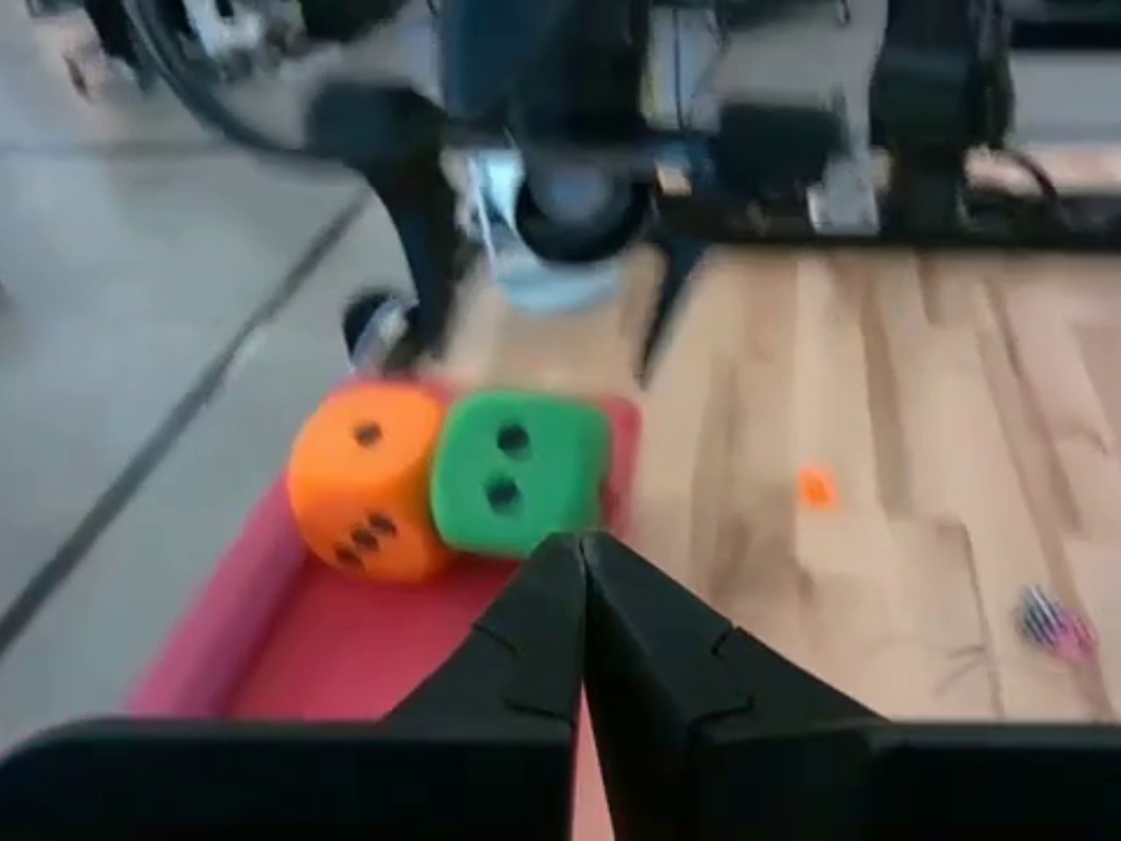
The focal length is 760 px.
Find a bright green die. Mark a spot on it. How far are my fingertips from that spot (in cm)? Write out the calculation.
Where the fingertips would meet: pixel (581, 560), depth ~ 11.0 cm
Bright green die: pixel (528, 442), depth ~ 38.0 cm
Forward = object depth - fingertip depth = 38.0 - 11.0 = 27.0 cm
Right of the fingertips ~ -0.1 cm
Down from the fingertips ~ -1.1 cm
Total distance = sqrt(forward**2 + right**2 + down**2) = sqrt(27.0**2 + (-0.1)**2 + (-1.1)**2) = 27.0 cm
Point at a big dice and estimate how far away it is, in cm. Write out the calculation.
Pixel: (367, 442)
Edges: (361, 386), (373, 578)
Size in the image = sqrt((373 - 361)**2 + (578 - 386)**2) = 192 px
True size ~ 10.6 cm
Depth = focal length * true size / size in the image = 760 * 10.6 / 192 = 42.0 cm
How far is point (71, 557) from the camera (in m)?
1.679
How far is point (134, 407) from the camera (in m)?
2.063
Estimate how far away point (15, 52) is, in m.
4.949
